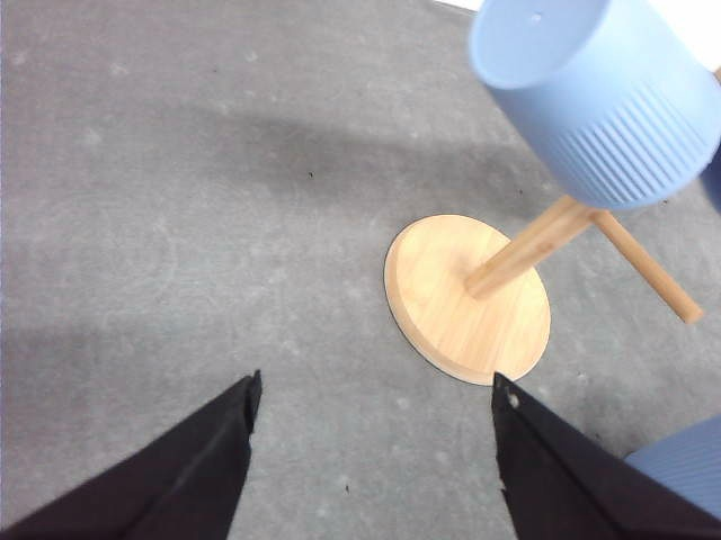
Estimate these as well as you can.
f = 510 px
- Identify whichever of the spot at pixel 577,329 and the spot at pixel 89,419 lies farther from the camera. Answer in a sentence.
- Of the spot at pixel 577,329 and the spot at pixel 89,419, the one farther from the camera is the spot at pixel 577,329.
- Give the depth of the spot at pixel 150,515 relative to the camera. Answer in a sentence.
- The distance between the lens and the spot at pixel 150,515 is 7.5 cm.
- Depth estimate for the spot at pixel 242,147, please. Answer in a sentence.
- In this image, the depth of the spot at pixel 242,147 is roughly 41.8 cm.
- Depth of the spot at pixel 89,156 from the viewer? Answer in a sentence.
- The range from the camera to the spot at pixel 89,156 is 36.2 cm.
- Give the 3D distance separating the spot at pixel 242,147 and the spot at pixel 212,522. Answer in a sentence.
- Measured in 3D, the distance from the spot at pixel 242,147 to the spot at pixel 212,522 is 36.1 cm.
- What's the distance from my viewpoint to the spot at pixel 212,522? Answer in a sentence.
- Measured from the camera, the spot at pixel 212,522 is 9.7 cm away.
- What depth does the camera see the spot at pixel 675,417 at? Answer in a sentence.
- In camera coordinates, the spot at pixel 675,417 has a depth of 46.1 cm.
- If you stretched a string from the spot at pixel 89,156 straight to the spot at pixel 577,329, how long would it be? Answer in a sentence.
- The distance of the spot at pixel 89,156 from the spot at pixel 577,329 is about 42.2 cm.
